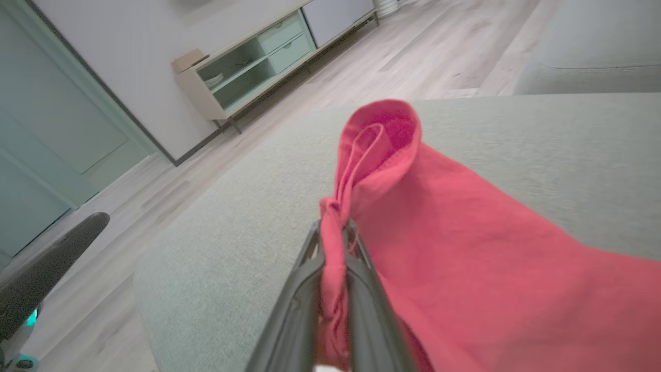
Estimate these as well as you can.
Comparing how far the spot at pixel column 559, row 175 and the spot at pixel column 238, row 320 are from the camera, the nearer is the spot at pixel column 559, row 175.
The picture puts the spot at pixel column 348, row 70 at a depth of 192 cm.
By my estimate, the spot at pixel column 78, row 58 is 147 cm from the camera.
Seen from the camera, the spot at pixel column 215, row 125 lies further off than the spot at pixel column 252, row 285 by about 189 cm.
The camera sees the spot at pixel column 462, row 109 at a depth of 31 cm.
